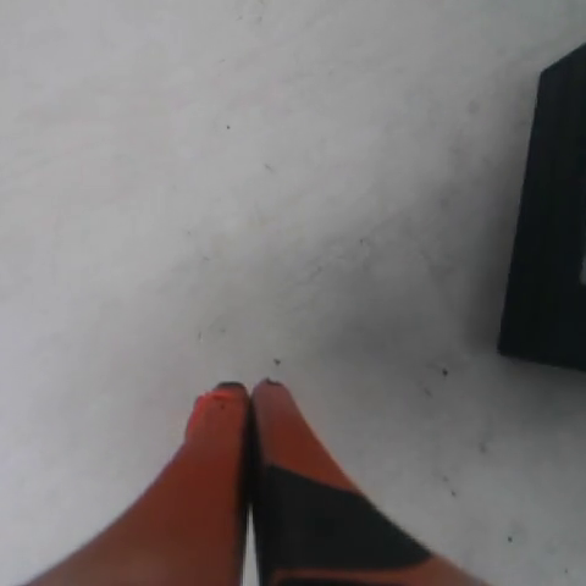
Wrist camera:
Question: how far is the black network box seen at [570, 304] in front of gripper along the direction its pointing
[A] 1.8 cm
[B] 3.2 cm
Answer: [B]

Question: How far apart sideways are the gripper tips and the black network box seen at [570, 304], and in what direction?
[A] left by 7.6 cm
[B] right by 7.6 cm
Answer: [B]

